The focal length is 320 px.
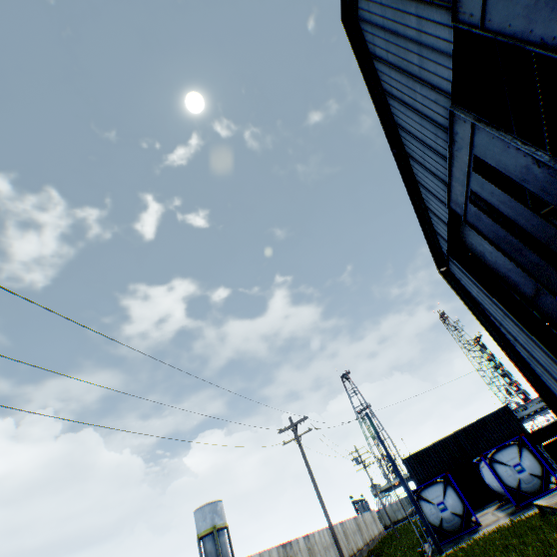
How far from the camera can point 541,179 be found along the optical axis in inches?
329

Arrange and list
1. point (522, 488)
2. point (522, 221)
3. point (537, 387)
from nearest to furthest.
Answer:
point (522, 221) < point (537, 387) < point (522, 488)

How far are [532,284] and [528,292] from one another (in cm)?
67

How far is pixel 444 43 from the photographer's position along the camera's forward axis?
929 cm

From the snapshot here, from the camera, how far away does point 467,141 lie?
10301 mm

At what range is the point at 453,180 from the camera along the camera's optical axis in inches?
481

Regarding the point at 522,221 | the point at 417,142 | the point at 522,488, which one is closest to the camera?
the point at 522,221

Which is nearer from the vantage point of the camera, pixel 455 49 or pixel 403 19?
pixel 455 49

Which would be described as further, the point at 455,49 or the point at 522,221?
the point at 522,221

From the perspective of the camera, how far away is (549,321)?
12.4 m

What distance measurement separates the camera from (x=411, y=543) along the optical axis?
75.9 feet

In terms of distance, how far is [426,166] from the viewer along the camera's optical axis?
1388 centimetres

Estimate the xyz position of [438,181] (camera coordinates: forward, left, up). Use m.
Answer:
(13.61, -6.89, 4.12)

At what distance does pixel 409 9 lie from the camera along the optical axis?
32.5 feet

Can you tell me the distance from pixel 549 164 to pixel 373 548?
43.3 m

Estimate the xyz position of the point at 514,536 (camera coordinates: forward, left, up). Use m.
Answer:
(11.20, -8.82, -9.64)

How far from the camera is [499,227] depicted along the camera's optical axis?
11084mm

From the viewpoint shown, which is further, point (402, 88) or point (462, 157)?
point (402, 88)

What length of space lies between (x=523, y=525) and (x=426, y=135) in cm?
1559

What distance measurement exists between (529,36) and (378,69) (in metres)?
7.55

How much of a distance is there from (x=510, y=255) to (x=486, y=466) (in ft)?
55.8

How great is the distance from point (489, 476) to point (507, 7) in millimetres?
25134

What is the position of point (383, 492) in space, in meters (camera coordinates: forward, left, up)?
(69.01, -23.85, -48.28)
